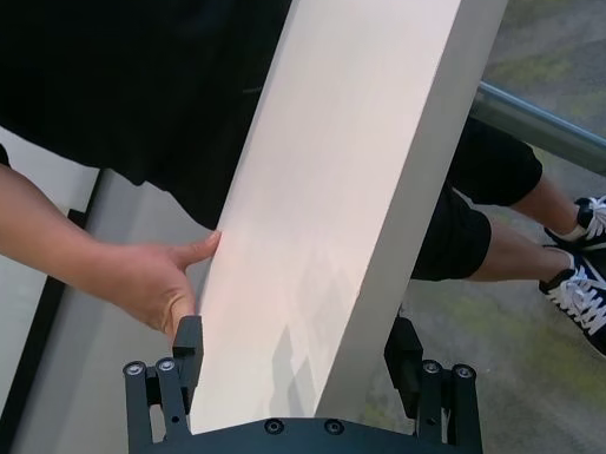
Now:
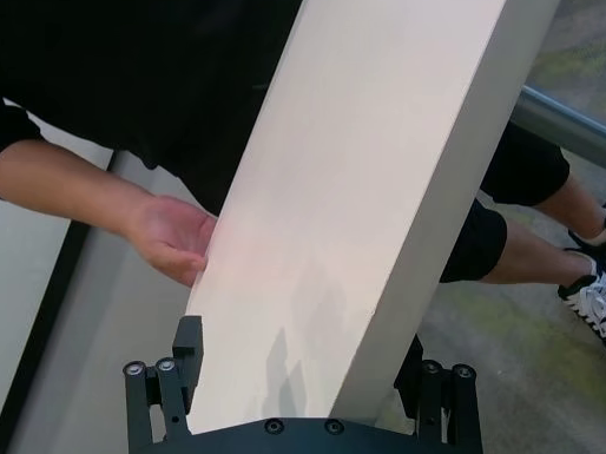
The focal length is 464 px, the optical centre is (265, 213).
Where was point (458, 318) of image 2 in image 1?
[444, 320]
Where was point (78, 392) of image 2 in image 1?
[69, 416]
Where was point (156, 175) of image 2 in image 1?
[140, 193]
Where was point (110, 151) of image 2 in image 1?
[93, 171]
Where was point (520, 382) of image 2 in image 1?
[508, 378]
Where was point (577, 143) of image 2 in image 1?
[546, 141]
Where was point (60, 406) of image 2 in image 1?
[51, 432]
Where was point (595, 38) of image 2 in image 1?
[558, 44]
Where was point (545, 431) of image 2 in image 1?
[535, 424]
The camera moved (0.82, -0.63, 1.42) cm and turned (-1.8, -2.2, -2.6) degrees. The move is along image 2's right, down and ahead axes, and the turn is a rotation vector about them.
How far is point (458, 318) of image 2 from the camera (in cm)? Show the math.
In image 1: (444, 320)
Lens distortion: small
Without the rotation = (444, 320) rotated by (1.8, 2.2, 2.6) degrees = (459, 315)
Shift in y = 315 - 318 = -3 px, too small to triangulate
Depth ≈ 116.3 cm
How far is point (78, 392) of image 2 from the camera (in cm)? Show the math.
In image 1: (69, 416)
Lens distortion: small
Without the rotation = (69, 416) rotated by (1.8, 2.2, 2.6) degrees = (84, 387)
Shift in x = 84 - 78 = 6 px, too small to triangulate
Depth ≈ 139.4 cm
